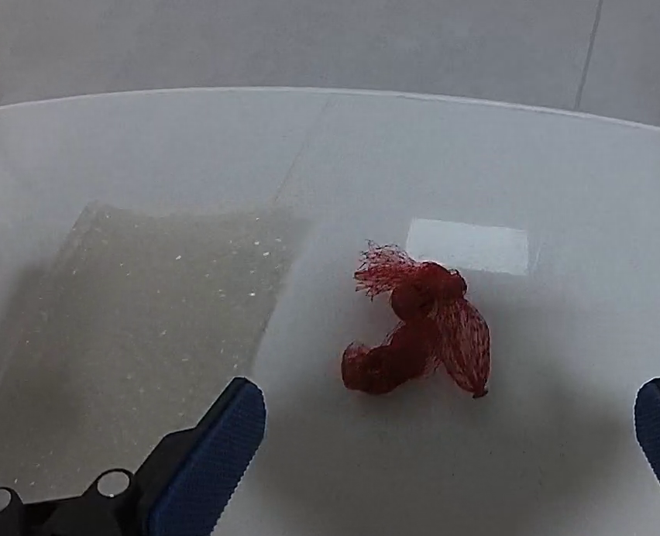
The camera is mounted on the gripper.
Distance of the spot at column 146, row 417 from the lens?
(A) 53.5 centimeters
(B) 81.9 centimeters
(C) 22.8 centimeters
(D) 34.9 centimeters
(C)
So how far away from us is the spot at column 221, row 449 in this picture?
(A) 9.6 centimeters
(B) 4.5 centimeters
(A)
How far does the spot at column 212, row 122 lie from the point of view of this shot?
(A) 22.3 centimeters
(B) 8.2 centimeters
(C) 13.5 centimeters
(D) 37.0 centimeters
(D)
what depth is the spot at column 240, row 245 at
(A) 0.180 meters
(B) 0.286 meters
(B)
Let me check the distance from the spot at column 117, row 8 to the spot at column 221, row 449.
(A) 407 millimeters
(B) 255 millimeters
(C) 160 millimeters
(A)
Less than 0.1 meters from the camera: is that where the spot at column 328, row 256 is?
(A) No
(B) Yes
(A)
